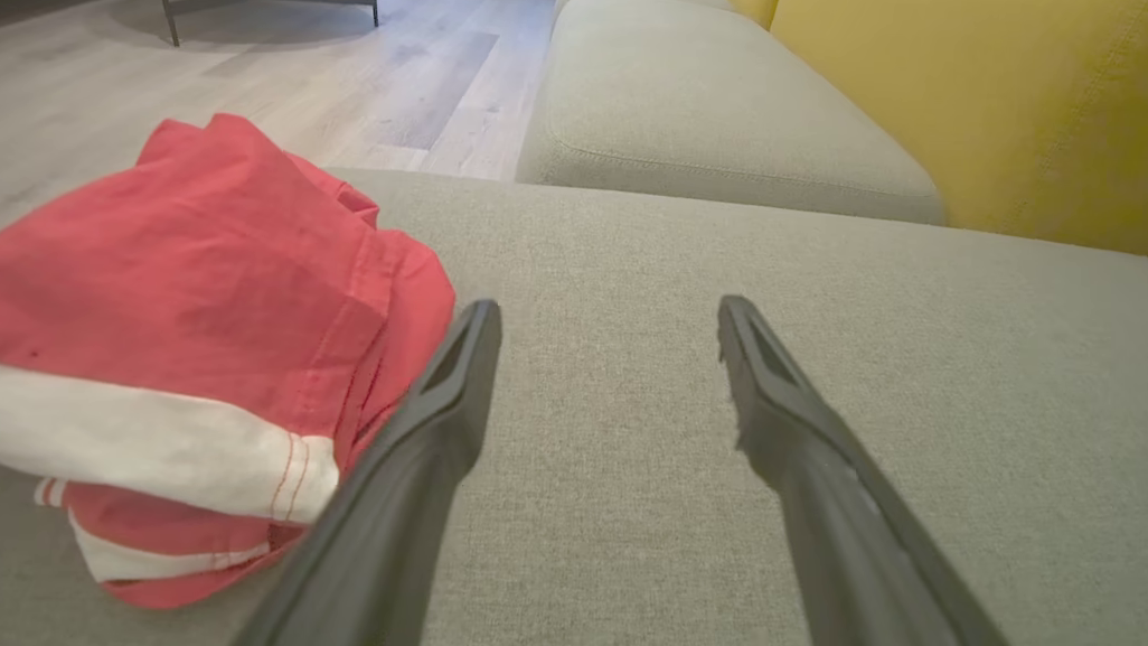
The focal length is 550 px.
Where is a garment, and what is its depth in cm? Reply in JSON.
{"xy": [180, 321], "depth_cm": 18.3}
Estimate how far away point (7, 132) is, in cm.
113.1
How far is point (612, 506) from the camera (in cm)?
23.7
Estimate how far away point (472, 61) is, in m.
1.992
